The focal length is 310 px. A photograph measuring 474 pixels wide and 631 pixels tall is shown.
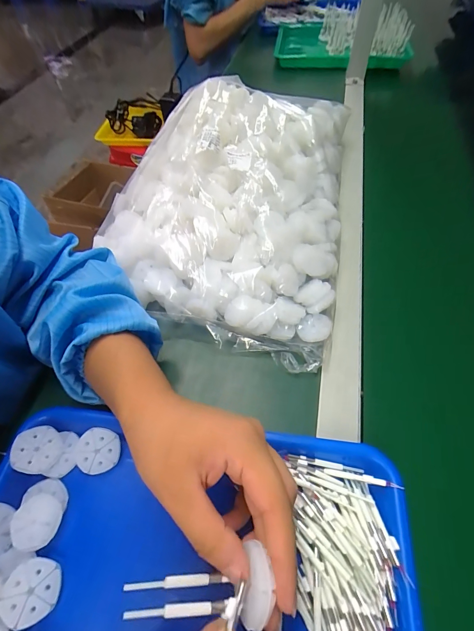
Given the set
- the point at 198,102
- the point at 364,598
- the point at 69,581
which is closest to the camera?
the point at 364,598

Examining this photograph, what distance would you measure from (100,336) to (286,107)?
44.0cm

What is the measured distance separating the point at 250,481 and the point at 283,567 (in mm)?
44

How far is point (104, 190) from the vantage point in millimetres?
954

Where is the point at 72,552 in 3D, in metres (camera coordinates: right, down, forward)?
(-0.137, 0.198, 0.261)

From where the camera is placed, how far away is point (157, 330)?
304 mm

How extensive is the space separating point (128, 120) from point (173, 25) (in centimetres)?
26.7

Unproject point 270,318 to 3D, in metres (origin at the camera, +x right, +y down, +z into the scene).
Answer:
(0.035, 0.003, 0.335)

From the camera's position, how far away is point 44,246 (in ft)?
0.955

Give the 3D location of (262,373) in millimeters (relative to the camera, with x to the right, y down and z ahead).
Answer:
(28, 63, 340)

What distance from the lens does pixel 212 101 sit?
44.0 centimetres

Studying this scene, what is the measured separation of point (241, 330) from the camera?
345 mm

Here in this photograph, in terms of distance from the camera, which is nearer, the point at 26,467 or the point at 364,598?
the point at 364,598

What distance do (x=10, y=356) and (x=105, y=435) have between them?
0.114 meters

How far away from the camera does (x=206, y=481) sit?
7.81 inches

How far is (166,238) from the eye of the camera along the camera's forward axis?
370 mm

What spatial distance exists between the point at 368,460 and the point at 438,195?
37.95 inches

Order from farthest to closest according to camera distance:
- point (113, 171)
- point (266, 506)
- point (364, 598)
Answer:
1. point (113, 171)
2. point (364, 598)
3. point (266, 506)

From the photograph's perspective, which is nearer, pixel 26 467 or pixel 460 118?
pixel 26 467

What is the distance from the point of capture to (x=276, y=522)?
0.578 feet

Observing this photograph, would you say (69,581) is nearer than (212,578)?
No

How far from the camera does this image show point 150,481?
20.1 cm

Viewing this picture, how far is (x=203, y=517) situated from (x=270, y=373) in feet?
0.570
